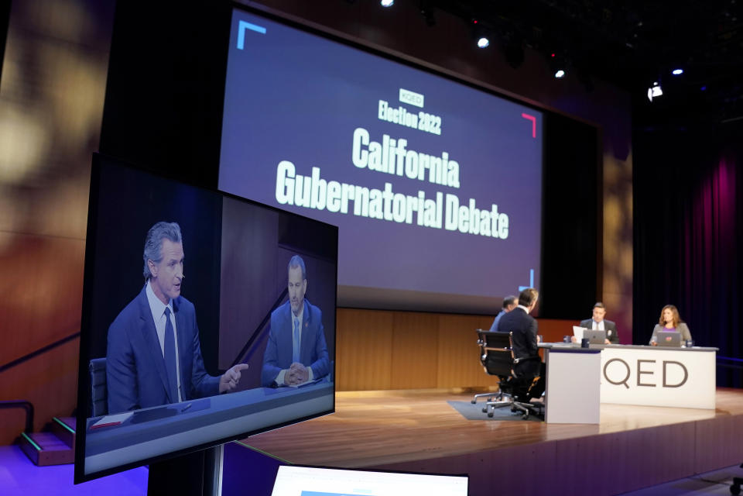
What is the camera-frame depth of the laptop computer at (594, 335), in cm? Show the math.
Edge pixels: (582, 335), (606, 338)
Real span parallel to the image plane ≈ 25.1 cm
Apparent span = √((606 − 582)² + (338 − 335)²) = 24 px
Focal length ≈ 560 px
Distance from the camera = focal length × real span ÷ apparent span = 560 × 25.1 ÷ 24 = 585.7 cm
